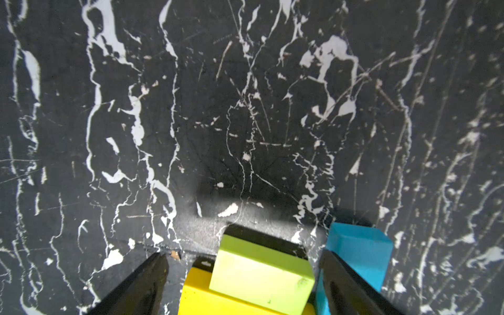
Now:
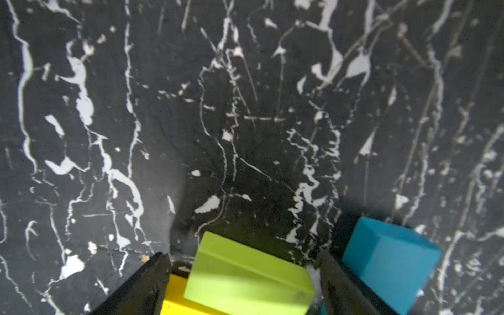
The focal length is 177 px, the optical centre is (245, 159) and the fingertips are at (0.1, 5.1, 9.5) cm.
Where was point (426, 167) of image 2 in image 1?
[402, 185]
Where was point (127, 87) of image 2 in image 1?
[172, 118]
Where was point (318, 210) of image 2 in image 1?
[317, 216]
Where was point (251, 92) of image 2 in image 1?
[266, 125]
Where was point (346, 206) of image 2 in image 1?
[339, 215]
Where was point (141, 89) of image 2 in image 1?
[182, 120]
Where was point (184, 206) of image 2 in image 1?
[209, 211]
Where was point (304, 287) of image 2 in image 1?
[307, 277]
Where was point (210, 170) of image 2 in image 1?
[231, 183]
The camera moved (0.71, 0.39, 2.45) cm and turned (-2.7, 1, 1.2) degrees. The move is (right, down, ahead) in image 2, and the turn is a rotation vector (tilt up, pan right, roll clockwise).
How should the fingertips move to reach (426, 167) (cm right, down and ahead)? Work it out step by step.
In image 1: (402, 185)
Lens distortion: small
Corrected for the turn = (402, 185) rotated by (2.7, -1, -1.2) degrees = (396, 173)
Parallax in x = 396 - 426 = -30 px
Pixels from centre = 396 - 245 = 151 px
Depth = (focal length · move right - pixels from centre · move ahead) / parallax = (177 · 0.71 - 151 · 2.45) / (-30) = (125.67 - 369.95) / (-30) = -244.28 / (-30) = 8.1 cm
Right of the camera = (x - centre x) · depth / focal length = (426 - 245) · 8.1 / 177 = 8.3 cm
Down from the camera = (y - centre y) · depth / focal length = (167 - 159) · 8.1 / 177 = 0.4 cm
From the fingertips = (right, down, depth) - fingertips = (8.3, 0.4, 8.1) - (0.1, 5.1, 9.5) = (8.2, -4.7, -1.4) cm
Between the fingers? no
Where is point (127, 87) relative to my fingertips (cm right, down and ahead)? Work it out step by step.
In image 1: (172, 118)
Lens distortion: small
Corrected for the turn = (172, 118) rotated by (2.7, -1, -1.2) degrees = (167, 110)
Parallax in x = 167 - 127 = 40 px
Pixels from centre = 167 - 245 = -78 px
Depth = (focal length · move right - pixels from centre · move ahead) / parallax = (177 · 0.71 - (-78) · 2.45) / 40 = (125.67 - (-191.1)) / 40 = 316.77 / 40 = 7.9 cm
Right of the camera ≈ -5.3 cm
Down from the camera ≈ -3.0 cm
From the fingertips = (right, down, depth) - fingertips = (-5.3, -3.0, 7.9) - (0.1, 5.1, 9.5) = (-5.4, -8.1, -1.6) cm
Between the fingers? no
